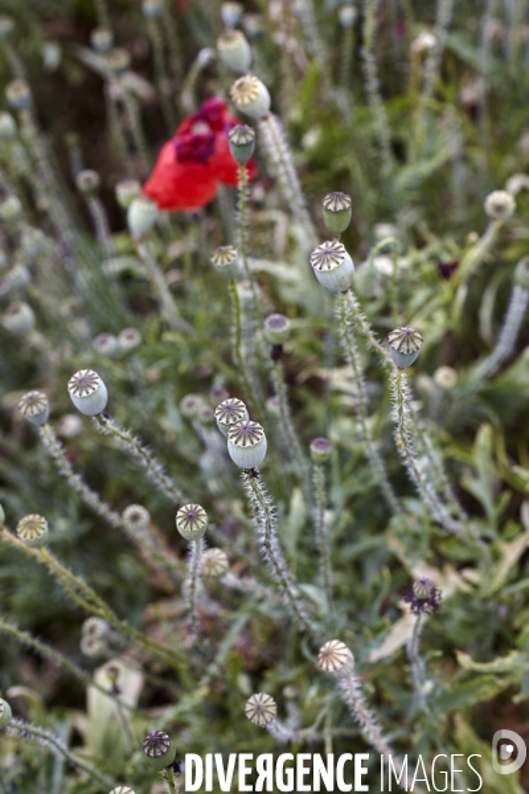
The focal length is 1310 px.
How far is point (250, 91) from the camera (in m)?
0.442
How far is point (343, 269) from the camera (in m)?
0.398
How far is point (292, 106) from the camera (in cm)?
69.2
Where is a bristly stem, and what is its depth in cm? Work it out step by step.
Location: (274, 549)
Edge pixels: (245, 471), (316, 642)
Apparent size = sqrt((316 - 245)^2 + (642 - 471)^2) = 185 px
Actual size: about 5.9 cm
Depth = focal length * actual size / apparent size = 1310 * 5.9 / 185 = 41.8 cm
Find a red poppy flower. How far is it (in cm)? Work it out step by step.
Location: (196, 160)
Edge pixels: (163, 208), (226, 105)
Apparent size = sqrt((226 - 163)^2 + (208 - 105)^2) = 121 px
Actual size: about 5.3 cm
Depth = focal length * actual size / apparent size = 1310 * 5.3 / 121 = 57.4 cm
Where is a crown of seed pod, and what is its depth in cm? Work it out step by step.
Location: (332, 266)
Edge pixels: (323, 242), (343, 291)
Apparent size = sqrt((343 - 323)^2 + (291 - 242)^2) = 53 px
Actual size: about 1.6 cm
Depth = focal length * actual size / apparent size = 1310 * 1.6 / 53 = 39.5 cm
